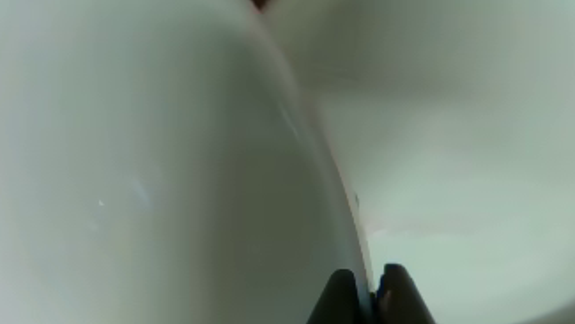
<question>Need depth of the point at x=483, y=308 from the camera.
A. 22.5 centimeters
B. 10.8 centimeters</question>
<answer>A. 22.5 centimeters</answer>
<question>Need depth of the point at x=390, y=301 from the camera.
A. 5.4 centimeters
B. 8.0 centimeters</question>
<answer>B. 8.0 centimeters</answer>
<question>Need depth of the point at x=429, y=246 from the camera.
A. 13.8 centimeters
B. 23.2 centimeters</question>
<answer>B. 23.2 centimeters</answer>
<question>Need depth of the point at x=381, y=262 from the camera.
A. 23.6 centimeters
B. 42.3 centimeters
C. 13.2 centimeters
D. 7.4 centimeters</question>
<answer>A. 23.6 centimeters</answer>
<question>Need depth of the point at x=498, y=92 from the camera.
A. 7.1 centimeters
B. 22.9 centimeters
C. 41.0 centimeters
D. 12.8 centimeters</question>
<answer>B. 22.9 centimeters</answer>
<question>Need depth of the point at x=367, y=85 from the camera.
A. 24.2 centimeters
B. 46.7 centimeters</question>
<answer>A. 24.2 centimeters</answer>
